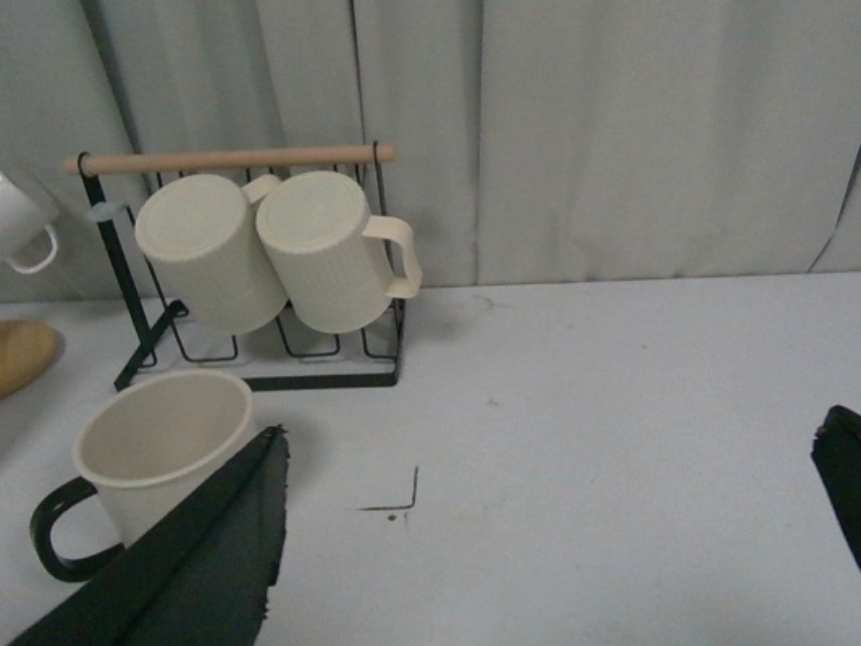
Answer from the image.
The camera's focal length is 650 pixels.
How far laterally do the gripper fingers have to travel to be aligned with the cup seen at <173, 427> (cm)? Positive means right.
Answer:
-20.0
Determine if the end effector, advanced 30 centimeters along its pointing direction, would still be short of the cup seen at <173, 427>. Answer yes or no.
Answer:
no
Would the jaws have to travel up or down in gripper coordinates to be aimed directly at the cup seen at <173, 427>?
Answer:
down
